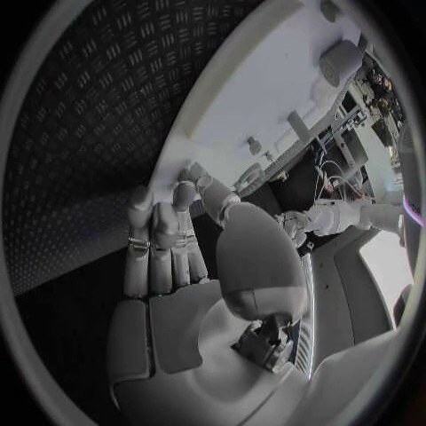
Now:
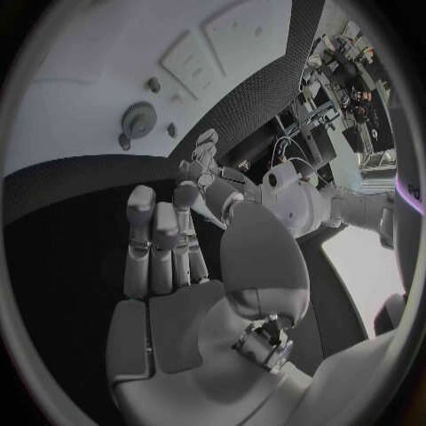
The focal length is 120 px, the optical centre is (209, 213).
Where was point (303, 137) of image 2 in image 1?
[338, 145]
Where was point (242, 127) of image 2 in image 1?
[292, 154]
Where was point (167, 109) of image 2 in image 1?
[263, 162]
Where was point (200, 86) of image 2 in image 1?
[283, 147]
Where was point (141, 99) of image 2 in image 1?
[257, 161]
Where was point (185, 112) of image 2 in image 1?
[269, 161]
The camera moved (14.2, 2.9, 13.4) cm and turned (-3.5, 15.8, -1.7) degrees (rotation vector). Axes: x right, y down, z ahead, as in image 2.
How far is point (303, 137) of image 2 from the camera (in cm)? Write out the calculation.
Same point in image 1: (338, 145)
Lens distortion: too large to triangulate
Depth ≈ 85.6 cm
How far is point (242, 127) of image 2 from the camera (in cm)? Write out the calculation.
Same point in image 1: (292, 154)
Lens distortion: too large to triangulate
Depth ≈ 44.7 cm
